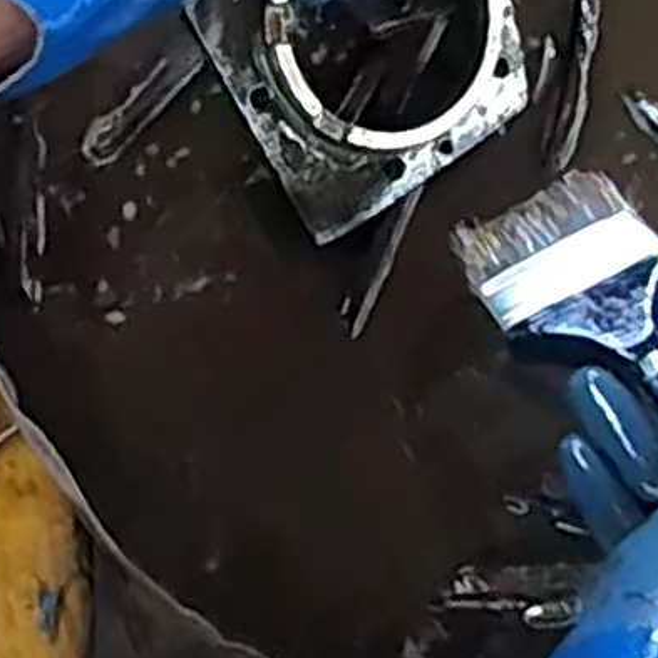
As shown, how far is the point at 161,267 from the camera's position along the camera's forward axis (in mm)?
525

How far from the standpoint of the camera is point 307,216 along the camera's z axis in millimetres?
518

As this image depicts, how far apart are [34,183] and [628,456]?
301 mm

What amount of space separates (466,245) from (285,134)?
3.74 inches

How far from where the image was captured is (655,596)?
0.965 feet

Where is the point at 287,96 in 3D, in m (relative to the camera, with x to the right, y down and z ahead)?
(-0.019, -0.103, 0.486)

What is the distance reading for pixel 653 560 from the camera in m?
0.300

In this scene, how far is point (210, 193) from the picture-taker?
536 millimetres

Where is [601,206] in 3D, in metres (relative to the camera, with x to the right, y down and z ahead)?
(0.108, -0.050, 0.450)

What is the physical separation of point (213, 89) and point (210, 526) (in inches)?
8.20

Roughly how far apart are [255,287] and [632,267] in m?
0.182

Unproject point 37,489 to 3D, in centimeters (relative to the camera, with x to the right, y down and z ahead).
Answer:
(-21.8, 11.7, 85.4)

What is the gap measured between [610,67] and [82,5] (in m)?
0.315

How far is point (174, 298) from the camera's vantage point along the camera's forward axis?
1.717 feet

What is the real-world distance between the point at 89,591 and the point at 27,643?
0.177 ft

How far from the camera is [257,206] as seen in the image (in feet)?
1.754

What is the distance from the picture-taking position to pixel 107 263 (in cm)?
52.4

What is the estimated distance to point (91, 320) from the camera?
0.514 meters
